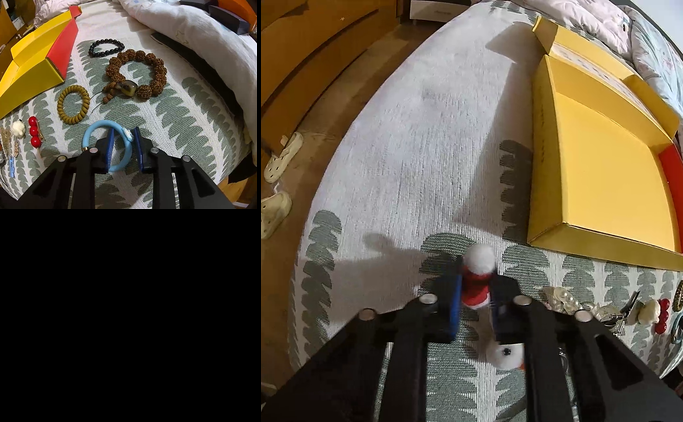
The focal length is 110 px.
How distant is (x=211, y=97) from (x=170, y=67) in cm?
9.1

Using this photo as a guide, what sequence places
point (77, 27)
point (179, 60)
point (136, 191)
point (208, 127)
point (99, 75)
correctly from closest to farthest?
1. point (136, 191)
2. point (208, 127)
3. point (99, 75)
4. point (179, 60)
5. point (77, 27)

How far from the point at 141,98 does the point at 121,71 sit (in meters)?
0.061

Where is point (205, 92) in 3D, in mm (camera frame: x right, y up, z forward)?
(134, 21, 149)

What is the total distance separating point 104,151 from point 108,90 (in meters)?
0.087

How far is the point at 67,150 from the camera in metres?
0.119

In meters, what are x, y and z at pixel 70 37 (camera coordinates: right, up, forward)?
(-0.137, 0.161, 0.190)

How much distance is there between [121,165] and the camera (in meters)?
0.105

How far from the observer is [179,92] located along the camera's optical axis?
14.7 cm

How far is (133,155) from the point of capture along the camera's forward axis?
0.364 feet

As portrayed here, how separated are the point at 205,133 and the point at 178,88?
0.257ft

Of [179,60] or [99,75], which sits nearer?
[99,75]

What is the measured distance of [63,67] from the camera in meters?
0.146

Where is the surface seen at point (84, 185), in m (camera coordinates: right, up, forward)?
(-0.024, -0.045, 0.043)

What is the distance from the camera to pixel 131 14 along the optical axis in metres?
0.243

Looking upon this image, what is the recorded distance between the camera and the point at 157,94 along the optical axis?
0.457 feet

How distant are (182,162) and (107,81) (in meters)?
0.140

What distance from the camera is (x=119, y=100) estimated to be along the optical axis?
5.49 inches

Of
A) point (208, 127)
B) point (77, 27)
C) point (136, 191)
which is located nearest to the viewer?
point (136, 191)

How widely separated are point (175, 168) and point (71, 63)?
0.740 ft

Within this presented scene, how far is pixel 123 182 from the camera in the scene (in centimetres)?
9.7

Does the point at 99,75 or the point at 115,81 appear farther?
the point at 99,75

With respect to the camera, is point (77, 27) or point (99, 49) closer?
point (99, 49)
